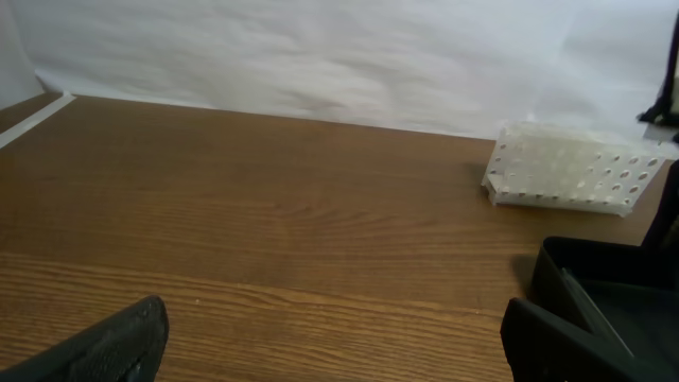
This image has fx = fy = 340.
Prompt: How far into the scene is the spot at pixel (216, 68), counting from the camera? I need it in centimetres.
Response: Maybe 57.7 centimetres.

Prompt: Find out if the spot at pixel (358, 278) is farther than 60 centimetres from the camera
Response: no

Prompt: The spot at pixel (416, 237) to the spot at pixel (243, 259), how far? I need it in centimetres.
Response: It comes to 18.3 centimetres.

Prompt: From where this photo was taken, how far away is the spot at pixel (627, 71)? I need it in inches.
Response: 21.0 inches from the camera.

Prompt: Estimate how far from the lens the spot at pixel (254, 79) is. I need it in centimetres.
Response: The depth is 58.3 centimetres.

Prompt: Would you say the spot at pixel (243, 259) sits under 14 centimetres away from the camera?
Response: no

